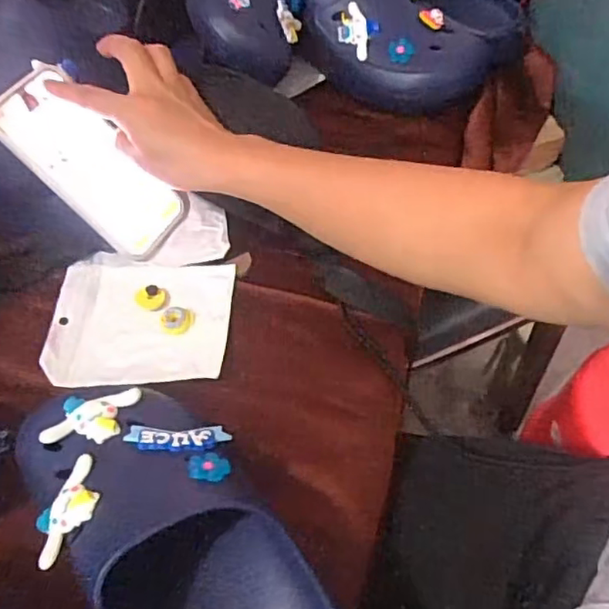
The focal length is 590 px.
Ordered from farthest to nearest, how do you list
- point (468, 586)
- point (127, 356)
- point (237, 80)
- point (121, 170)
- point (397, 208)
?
point (237, 80)
point (121, 170)
point (127, 356)
point (397, 208)
point (468, 586)

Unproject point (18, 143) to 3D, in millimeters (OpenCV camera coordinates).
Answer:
(-230, -130, 483)

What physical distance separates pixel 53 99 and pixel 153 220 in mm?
127

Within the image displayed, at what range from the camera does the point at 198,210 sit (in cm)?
56.3

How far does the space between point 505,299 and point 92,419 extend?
0.289 m

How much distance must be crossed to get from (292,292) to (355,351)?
0.081 meters

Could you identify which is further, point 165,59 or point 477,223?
point 165,59

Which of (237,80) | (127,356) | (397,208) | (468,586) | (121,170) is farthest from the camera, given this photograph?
(237,80)

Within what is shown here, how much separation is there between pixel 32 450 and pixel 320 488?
0.624ft

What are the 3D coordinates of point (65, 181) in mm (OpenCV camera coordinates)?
(-201, -104, 503)

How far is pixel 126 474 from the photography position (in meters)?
0.362

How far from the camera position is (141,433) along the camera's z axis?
1.221 feet

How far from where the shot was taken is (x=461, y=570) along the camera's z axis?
386 millimetres

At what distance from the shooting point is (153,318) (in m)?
0.498

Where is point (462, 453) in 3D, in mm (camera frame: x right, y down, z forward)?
(124, 117, 461)

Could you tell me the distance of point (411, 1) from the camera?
63.3 centimetres

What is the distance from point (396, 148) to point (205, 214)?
217 millimetres

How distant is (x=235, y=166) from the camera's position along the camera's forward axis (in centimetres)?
44.2

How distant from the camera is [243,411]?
0.442 meters

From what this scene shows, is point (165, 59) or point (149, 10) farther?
point (149, 10)

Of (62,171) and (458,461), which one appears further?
(62,171)

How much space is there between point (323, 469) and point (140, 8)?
21.46 inches

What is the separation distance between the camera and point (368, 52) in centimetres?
62.7
